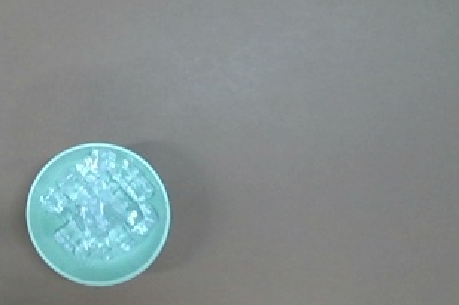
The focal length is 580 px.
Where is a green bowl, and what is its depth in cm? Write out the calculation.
Pixel: (87, 271)
Opposite edges: (27, 214), (170, 214)
Size in pixels = 170 - 27 = 143 px
Physical size ≈ 13.6 cm
Distance = focal length · physical size / size in pixels = 580 · 13.6 / 143 = 55.2 cm
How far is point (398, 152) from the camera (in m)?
0.578
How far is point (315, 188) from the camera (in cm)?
58.4
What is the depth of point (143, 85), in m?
0.571
